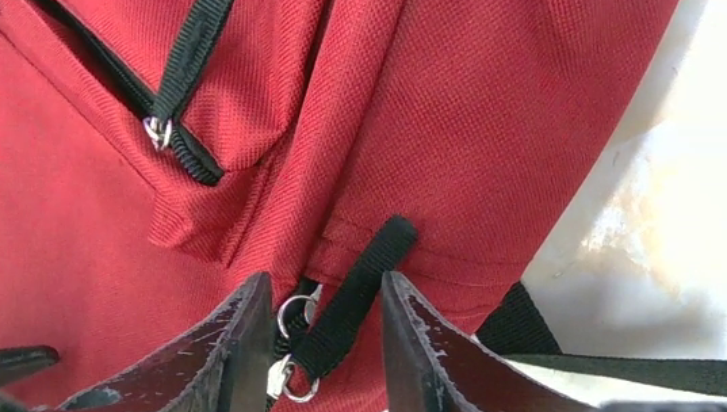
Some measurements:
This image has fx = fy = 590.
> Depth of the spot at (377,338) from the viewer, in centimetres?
Approx. 15.2 centimetres.
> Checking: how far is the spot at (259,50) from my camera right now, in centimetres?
Approx. 15.2 centimetres.
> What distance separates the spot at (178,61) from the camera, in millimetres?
Approx. 147 millimetres.
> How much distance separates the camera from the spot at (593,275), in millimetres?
Approx. 193 millimetres.
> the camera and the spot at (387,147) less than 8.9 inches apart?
Yes.
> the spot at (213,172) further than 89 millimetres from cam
Yes.
